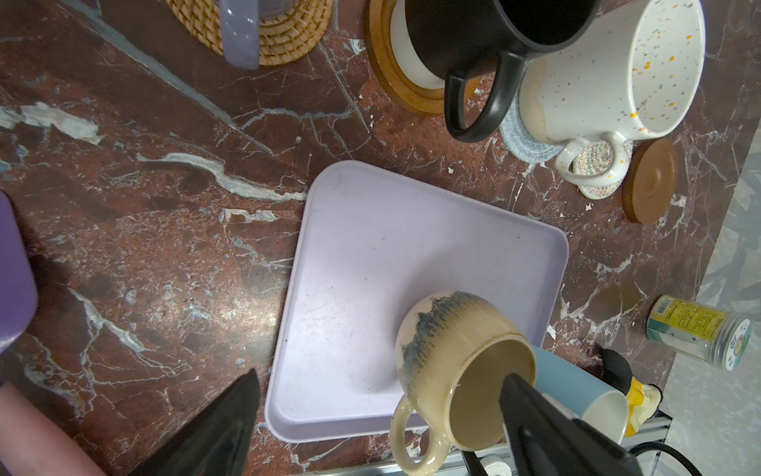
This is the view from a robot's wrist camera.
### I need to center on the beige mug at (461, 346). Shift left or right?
right

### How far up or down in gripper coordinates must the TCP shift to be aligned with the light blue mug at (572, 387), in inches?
5.0 inches down

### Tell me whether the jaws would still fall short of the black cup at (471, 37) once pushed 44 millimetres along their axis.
yes

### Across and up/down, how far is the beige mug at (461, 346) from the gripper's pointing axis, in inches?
2.3 inches to the right / 2.3 inches down

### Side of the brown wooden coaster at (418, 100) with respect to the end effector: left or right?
right

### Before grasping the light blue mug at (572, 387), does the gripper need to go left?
no

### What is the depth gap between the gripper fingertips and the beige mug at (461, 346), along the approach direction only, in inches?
2.8 inches

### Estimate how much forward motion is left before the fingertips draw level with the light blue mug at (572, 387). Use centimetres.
8.9 centimetres

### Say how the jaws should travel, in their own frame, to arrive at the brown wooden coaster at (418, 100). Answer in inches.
1.4 inches to the right / 3.3 inches up / 7.0 inches forward

